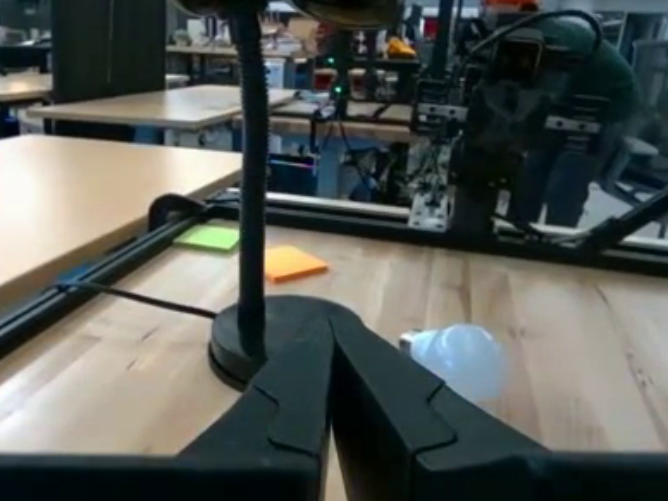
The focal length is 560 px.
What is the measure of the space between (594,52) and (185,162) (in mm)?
937

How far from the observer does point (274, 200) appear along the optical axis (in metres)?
0.854

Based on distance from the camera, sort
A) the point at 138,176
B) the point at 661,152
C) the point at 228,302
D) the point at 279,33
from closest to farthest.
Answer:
1. the point at 228,302
2. the point at 138,176
3. the point at 661,152
4. the point at 279,33

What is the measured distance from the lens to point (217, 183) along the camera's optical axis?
112.6 centimetres

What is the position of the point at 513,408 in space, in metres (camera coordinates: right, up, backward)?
(0.130, -0.115, -0.419)

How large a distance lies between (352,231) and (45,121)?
1978 mm

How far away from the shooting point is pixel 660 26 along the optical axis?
4928 millimetres

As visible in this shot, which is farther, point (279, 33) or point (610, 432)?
point (279, 33)

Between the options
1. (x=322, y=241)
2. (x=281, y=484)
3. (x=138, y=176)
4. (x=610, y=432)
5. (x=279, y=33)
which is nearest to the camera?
(x=281, y=484)

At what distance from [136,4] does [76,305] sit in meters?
2.667

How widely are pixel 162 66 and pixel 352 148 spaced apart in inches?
55.79

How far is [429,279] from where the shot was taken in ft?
2.104

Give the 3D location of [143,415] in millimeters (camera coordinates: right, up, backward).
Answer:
(-129, -112, -367)

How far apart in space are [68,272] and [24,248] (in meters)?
0.071

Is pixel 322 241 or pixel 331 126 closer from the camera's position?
pixel 322 241

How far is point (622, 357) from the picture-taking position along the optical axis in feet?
1.659

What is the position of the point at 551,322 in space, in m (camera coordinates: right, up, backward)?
(0.209, -0.070, -0.561)

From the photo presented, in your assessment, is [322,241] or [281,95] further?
[281,95]

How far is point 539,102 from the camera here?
554mm

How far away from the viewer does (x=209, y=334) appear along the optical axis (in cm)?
47.9

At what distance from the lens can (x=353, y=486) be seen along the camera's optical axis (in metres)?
0.086

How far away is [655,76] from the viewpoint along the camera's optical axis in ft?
9.416

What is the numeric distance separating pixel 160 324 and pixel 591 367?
14.53 inches
